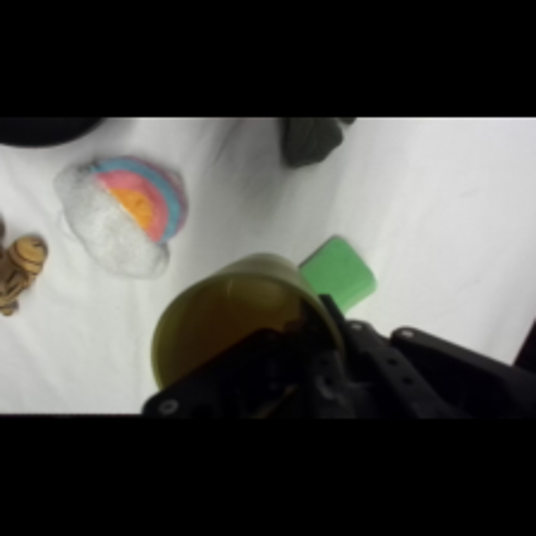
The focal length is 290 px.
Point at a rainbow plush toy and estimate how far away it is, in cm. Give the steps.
Location: (125, 214)
Edge pixels: (120, 156), (120, 273)
Apparent span = 273 − 156 = 117 px
Real span ≈ 11.0 cm
Distance from the camera = focal length × real span / apparent span = 290 × 11.0 / 117 = 27.3 cm
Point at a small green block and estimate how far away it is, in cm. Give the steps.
Location: (338, 271)
Edge pixels: (318, 250), (358, 300)
Apparent span = √((358 − 318)² + (300 − 250)²) = 64 px
Real span ≈ 8.0 cm
Distance from the camera = focal length × real span / apparent span = 290 × 8.0 / 64 = 36.2 cm
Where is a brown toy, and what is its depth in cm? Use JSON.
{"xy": [20, 271], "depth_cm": 30.2}
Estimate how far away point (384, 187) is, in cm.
36.2
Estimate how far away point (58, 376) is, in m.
0.375
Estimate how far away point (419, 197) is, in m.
0.375
